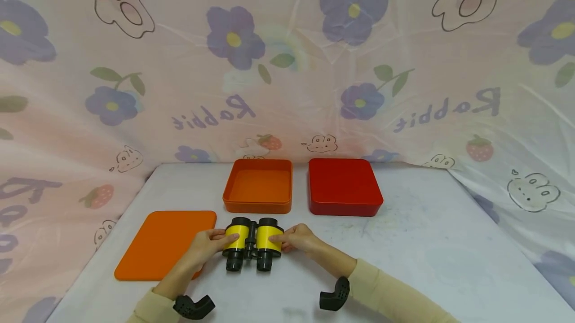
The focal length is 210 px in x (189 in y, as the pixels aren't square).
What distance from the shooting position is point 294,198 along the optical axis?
0.611m

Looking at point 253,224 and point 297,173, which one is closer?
point 253,224

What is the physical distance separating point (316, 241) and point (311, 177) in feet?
0.724

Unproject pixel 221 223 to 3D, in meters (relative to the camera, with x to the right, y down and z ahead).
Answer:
(-0.172, 0.183, 0.556)

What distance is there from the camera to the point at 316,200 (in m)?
0.544

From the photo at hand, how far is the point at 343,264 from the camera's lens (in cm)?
37.5

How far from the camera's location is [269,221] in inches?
20.13

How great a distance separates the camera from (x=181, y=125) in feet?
2.001

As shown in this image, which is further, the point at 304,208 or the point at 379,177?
the point at 379,177

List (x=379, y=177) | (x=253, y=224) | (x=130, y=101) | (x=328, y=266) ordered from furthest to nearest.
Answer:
(x=379, y=177), (x=130, y=101), (x=253, y=224), (x=328, y=266)

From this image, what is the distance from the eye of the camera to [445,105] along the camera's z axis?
540 millimetres

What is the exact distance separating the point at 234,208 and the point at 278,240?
0.179 m

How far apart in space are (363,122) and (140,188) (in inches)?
27.00

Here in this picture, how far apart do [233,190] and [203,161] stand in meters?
0.226

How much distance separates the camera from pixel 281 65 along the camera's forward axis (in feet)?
1.414

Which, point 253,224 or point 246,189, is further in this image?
point 246,189

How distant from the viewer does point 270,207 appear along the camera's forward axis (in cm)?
57.1

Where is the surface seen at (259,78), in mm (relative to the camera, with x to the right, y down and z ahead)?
(-58, -200, 459)

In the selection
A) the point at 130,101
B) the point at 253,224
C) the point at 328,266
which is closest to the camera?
the point at 328,266

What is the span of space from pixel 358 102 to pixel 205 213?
19.98 inches

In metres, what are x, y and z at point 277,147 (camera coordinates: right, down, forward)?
(-0.027, -0.045, 0.656)

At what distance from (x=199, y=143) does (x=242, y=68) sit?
0.321 metres

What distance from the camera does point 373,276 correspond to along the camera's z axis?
13.91 inches
